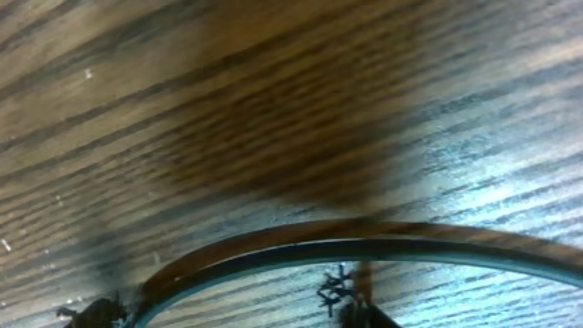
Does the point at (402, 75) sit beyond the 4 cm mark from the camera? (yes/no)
Yes
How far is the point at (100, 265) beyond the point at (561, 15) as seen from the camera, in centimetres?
2.6
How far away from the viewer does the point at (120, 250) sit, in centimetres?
9.3
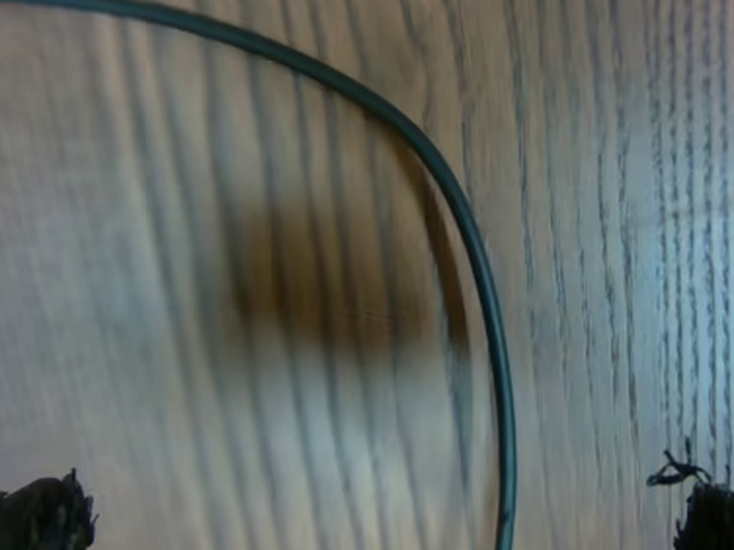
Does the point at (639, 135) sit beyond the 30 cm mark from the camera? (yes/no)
No
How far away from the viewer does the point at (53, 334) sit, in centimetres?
14.5
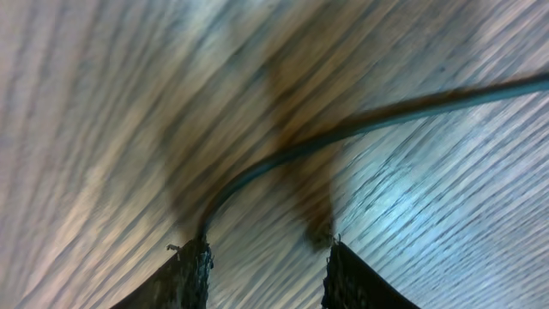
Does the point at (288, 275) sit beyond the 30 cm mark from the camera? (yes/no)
No
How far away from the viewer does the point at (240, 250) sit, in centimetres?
10.7
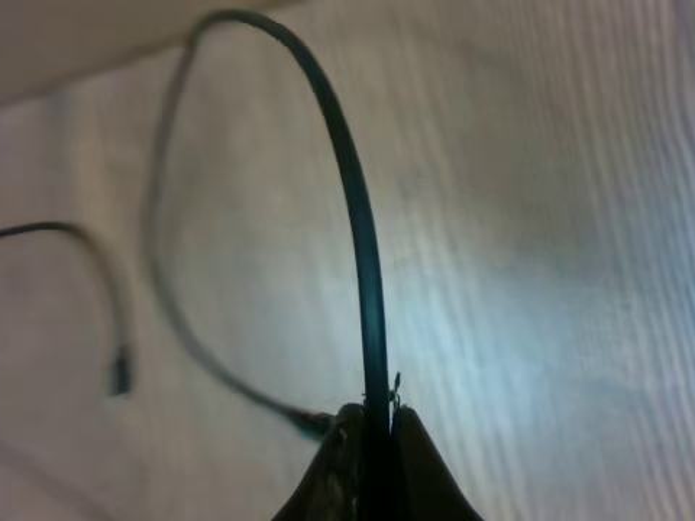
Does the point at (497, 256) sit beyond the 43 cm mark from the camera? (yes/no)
No
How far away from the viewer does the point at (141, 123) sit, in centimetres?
29.1
